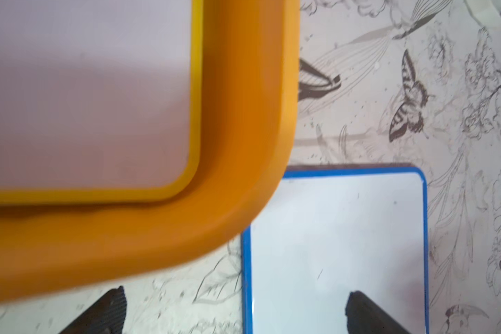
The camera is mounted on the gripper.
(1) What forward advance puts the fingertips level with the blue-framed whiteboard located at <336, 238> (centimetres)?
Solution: 8.9 centimetres
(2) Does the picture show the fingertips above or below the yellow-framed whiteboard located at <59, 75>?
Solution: below
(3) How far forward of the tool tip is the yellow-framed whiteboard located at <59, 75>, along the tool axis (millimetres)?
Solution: 63 millimetres
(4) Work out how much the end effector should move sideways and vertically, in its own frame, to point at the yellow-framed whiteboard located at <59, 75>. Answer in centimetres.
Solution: 9.0 centimetres to the left / 7.5 centimetres up
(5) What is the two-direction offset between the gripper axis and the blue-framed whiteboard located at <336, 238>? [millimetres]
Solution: 84 millimetres to the right / 48 millimetres down
